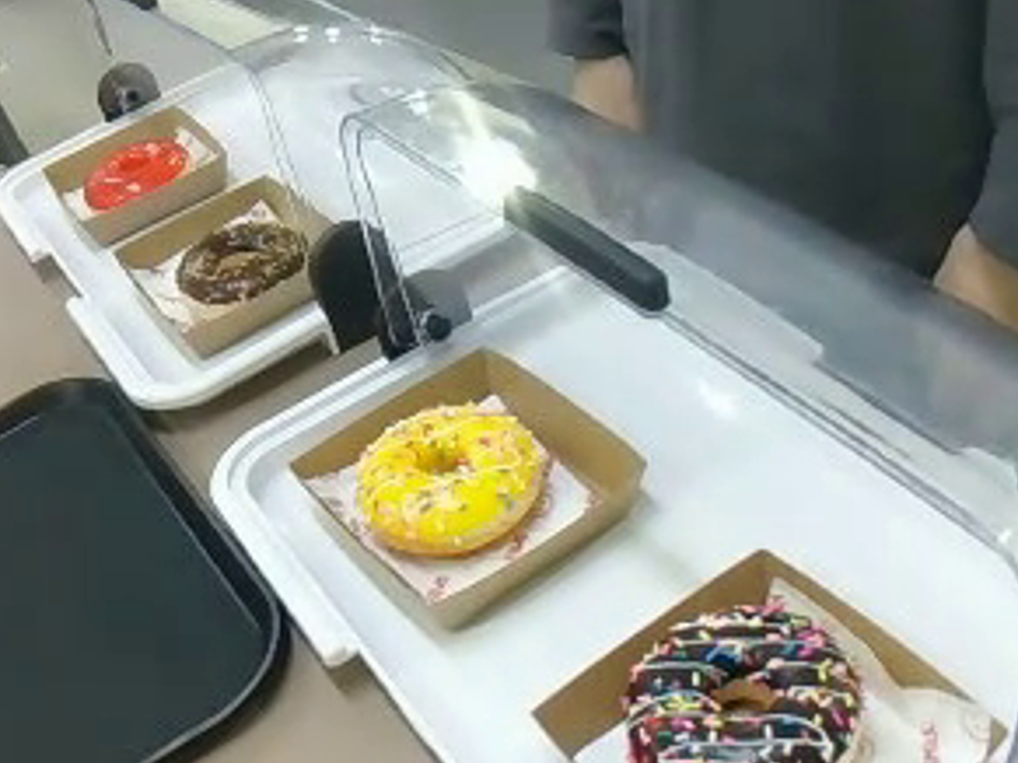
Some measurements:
On a centred gripper, which side is a bumper pad against the red-iced donut at (141, 166) least needed, right or left? -> right
To widen the gap between the sprinkled chocolate donut at (750, 698) and the yellow donut at (453, 474) by moving only the yellow donut at (453, 474), should it be shoved right or left in the image? -> left
Right or left: which direction should I push the red-iced donut at (141, 166) to close its gap with the photo's centre line? -> right
Suppose this picture is shown in an ordinary, unmirrored preview. Does the yellow donut at (453, 474) appear on the left or right side of the sprinkled chocolate donut at (750, 698)? -> left
With a dark bar growing down from the image's top, would the sprinkled chocolate donut at (750, 698) stay uncovered longer than the red-iced donut at (141, 166)? -> yes
